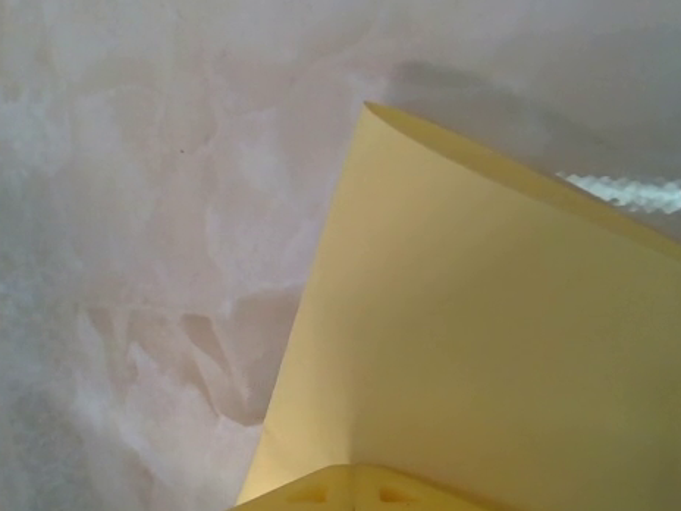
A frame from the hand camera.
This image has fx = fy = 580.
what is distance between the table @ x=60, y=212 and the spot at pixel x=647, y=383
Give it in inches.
Close to 5.0 in.
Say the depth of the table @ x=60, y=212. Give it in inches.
Its depth is about 5.3 in.
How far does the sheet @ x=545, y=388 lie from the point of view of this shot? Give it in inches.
Approximately 2.7 in.
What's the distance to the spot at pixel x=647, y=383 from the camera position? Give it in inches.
Its depth is about 2.5 in.
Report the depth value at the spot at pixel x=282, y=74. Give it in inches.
Close to 3.5 in.
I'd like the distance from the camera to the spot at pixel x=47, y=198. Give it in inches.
The depth is 5.5 in.
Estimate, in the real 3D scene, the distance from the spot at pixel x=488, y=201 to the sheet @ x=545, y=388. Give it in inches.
About 0.9 in.
